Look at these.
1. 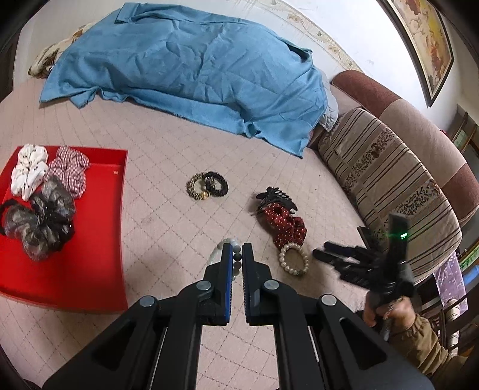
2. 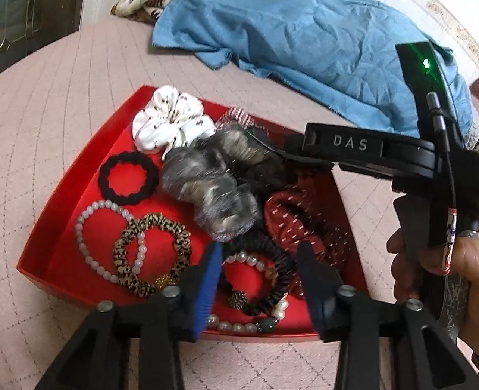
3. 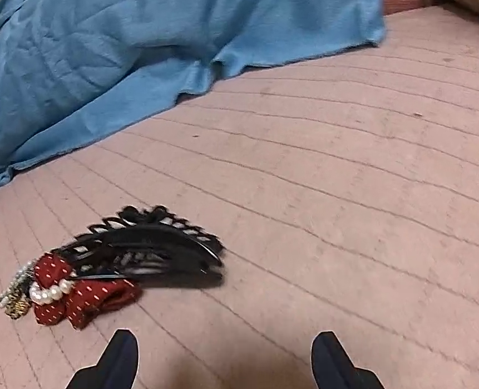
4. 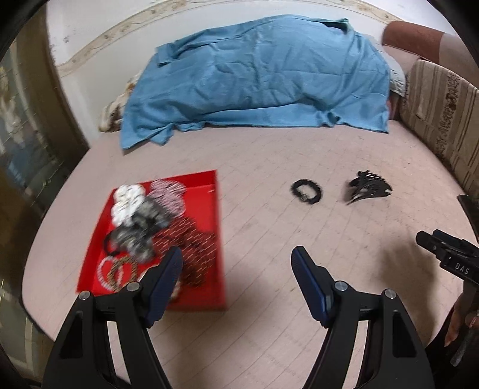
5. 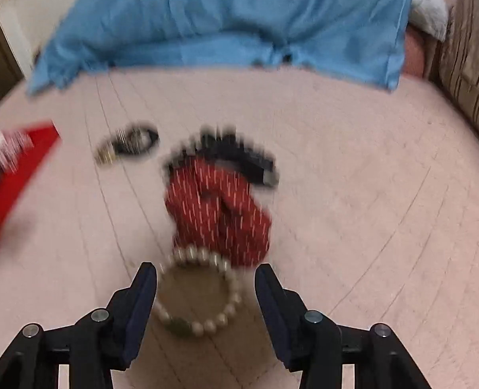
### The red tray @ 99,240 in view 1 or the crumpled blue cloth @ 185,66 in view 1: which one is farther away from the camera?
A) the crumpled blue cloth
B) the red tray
A) the crumpled blue cloth

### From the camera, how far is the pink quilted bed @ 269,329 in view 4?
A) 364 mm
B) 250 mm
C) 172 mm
C) 172 mm

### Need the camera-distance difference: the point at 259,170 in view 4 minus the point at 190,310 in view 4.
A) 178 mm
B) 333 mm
A) 178 mm

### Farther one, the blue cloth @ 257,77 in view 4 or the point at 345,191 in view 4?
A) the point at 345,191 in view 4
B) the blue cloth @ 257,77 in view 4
B) the blue cloth @ 257,77 in view 4

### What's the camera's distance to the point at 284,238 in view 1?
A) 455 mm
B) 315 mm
B) 315 mm

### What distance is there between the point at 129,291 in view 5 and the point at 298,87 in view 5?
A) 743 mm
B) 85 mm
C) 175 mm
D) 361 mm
D) 361 mm

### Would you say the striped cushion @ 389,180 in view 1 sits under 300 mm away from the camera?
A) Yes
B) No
B) No

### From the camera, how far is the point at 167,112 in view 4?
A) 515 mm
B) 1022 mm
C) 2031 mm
A) 515 mm

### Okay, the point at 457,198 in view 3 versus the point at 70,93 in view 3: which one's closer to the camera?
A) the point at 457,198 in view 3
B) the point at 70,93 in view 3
A) the point at 457,198 in view 3

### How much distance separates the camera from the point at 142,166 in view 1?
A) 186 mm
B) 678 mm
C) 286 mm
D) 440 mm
C) 286 mm

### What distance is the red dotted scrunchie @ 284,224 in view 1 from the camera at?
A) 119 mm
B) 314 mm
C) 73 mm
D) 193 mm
B) 314 mm

